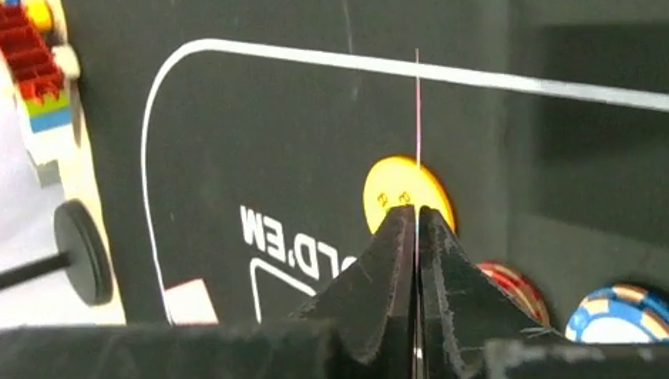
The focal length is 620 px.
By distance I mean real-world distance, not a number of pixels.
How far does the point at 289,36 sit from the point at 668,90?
176mm

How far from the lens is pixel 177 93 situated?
1.307ft

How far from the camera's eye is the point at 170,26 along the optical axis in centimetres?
37.8

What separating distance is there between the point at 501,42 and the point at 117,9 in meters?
0.32

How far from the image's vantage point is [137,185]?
1.652ft

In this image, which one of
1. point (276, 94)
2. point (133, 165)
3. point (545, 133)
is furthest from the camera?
point (133, 165)

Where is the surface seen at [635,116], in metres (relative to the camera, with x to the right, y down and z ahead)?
(0.084, -0.020, 0.162)

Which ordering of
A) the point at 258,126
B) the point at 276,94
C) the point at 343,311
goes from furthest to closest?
the point at 258,126, the point at 276,94, the point at 343,311

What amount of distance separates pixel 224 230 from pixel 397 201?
0.18 metres

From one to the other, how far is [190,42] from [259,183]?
0.09 meters

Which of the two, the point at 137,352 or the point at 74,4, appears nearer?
the point at 137,352

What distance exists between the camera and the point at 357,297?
0.295 ft

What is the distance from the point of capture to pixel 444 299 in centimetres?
8.6

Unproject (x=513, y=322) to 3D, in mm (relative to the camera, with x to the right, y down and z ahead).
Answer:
(23, 17, 78)

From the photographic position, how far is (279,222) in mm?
343

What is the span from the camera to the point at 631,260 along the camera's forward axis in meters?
0.18

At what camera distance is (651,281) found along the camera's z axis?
174mm

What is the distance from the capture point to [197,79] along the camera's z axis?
0.37 m

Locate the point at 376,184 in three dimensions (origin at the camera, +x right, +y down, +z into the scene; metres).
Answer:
(0.018, -0.002, 0.260)

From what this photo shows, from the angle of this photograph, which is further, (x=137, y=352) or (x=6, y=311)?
(x=6, y=311)

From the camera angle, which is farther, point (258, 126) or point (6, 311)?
point (6, 311)

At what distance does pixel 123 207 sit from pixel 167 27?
0.21 meters

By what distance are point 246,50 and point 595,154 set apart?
0.639 ft
